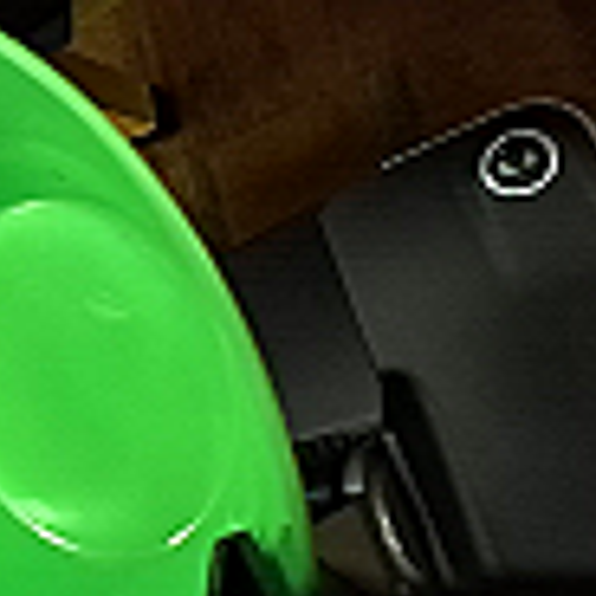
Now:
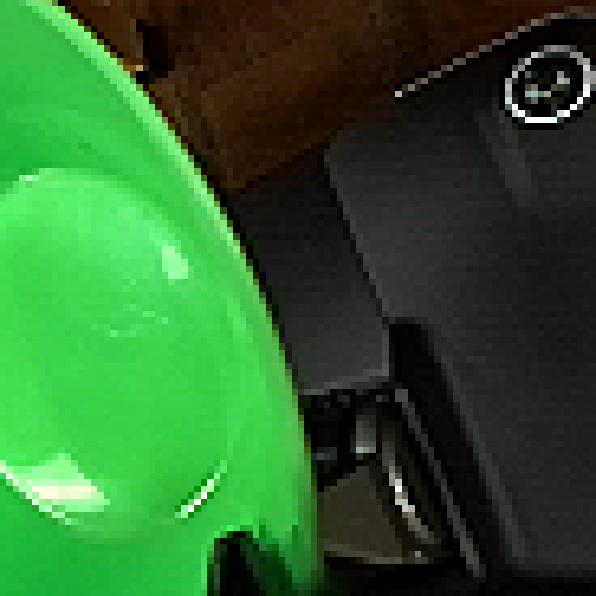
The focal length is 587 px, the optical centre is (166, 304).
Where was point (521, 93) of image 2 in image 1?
[495, 168]
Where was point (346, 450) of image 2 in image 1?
[337, 488]
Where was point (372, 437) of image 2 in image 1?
[360, 477]
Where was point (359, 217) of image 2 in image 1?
[352, 274]
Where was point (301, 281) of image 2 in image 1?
[298, 331]
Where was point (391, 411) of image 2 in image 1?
[379, 452]
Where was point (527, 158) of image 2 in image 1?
[501, 226]
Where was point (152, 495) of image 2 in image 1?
[168, 507]
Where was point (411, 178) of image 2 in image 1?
[398, 240]
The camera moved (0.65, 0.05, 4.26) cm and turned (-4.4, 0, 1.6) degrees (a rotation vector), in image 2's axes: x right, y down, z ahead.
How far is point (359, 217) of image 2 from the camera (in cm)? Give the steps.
In image 1: (352, 274)
Lens distortion: small
Corrected for the turn = (352, 274) rotated by (4.4, 0, -1.6) degrees = (352, 223)
Disparity in x = 352 - 359 = -7 px, too small to triangulate
Estimated depth: about 51.6 cm
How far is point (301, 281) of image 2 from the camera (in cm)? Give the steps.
In image 1: (298, 331)
Lens distortion: small
Corrected for the turn = (298, 331) rotated by (4.4, 0, -1.6) degrees = (298, 282)
Disparity in x = 298 - 301 = -3 px, too small to triangulate
Estimated depth: about 58.1 cm
